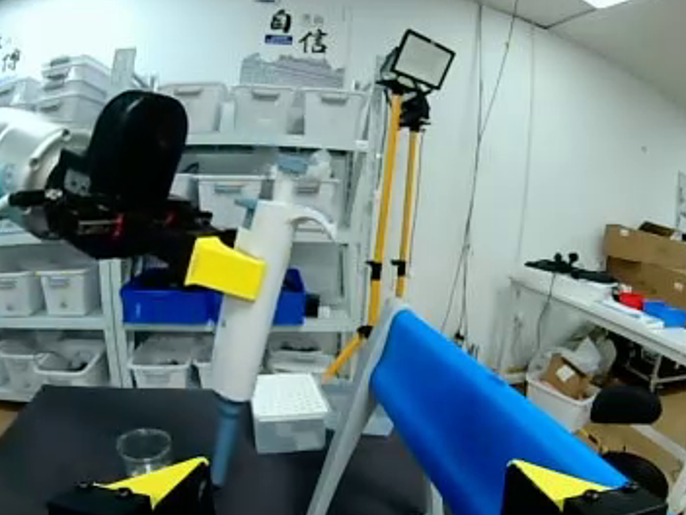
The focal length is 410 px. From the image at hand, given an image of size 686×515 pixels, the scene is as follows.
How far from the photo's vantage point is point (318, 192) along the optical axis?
1758 mm

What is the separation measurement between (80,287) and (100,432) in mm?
1433

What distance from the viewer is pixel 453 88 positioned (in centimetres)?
243.2

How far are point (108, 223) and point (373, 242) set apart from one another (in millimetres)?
1838

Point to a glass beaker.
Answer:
[141, 445]

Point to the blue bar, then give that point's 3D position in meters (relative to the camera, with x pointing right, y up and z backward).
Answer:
(470, 430), at (0.063, -0.084, -0.184)

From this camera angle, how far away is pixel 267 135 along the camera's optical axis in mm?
1720

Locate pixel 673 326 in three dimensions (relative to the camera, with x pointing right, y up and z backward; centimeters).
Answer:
(154.2, -25.6, -144.8)

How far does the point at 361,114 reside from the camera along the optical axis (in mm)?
1805

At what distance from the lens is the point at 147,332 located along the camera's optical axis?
6.786 ft

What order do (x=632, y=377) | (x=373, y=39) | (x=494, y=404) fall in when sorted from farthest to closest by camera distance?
(x=632, y=377) → (x=373, y=39) → (x=494, y=404)

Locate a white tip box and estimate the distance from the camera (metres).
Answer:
[293,400], 0.564 metres

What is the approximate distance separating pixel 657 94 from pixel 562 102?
1382mm

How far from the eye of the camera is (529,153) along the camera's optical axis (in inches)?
102.76

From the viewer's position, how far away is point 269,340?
2259mm

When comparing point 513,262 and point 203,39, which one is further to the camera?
point 513,262

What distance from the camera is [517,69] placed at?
2507mm

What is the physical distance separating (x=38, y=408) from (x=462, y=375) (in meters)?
0.722

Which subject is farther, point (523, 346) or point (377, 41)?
point (523, 346)

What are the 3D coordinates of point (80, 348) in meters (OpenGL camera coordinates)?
(-1.389, -0.419, -1.813)
